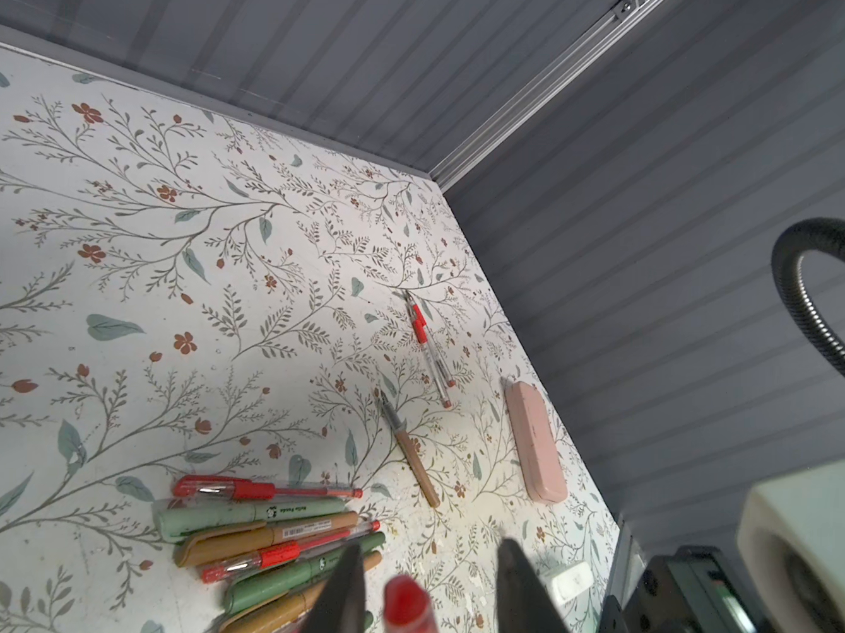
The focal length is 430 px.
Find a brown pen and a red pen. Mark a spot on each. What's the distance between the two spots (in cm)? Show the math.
Brown pen: pixel (220, 543), depth: about 25.9 cm
Red pen: pixel (207, 485), depth: about 27.3 cm
Gap in the image plane: about 3.2 cm
Depth gap = 27.3 - 25.9 = 1.4 cm
Total distance = sqrt(gap in the image plane^2 + depth gap^2) = sqrt(3.2^2 + 1.4^2) = 3.5 cm
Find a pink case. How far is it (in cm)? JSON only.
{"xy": [523, 398], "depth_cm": 64.1}
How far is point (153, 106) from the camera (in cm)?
38.9
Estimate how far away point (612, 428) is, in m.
0.80
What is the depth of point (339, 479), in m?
0.36
